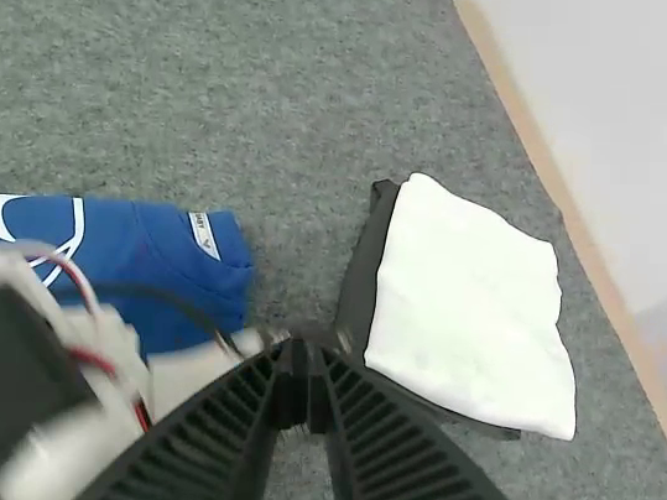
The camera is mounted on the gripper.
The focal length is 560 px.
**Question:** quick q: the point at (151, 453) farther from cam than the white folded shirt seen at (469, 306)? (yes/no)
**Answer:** no

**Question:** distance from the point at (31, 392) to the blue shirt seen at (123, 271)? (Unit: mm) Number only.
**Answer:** 211

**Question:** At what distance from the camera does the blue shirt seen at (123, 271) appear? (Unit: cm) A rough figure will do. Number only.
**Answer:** 32

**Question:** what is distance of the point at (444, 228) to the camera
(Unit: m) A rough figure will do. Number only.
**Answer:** 0.41

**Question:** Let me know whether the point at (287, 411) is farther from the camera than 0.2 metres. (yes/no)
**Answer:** no

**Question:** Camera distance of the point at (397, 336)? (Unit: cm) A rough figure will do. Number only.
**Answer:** 36

